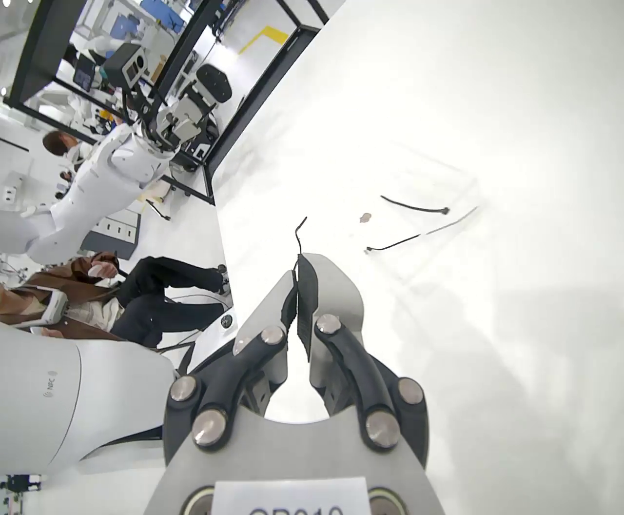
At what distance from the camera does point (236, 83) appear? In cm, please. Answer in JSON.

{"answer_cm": 232.6}

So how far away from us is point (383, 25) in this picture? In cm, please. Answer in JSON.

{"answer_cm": 33.8}

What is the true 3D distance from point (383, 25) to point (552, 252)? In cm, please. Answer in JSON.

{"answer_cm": 40.4}

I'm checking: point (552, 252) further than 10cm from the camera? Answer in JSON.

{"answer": true}

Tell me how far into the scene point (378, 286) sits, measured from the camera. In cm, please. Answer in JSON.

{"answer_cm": 23.3}

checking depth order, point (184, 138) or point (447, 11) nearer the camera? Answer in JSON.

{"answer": "point (447, 11)"}

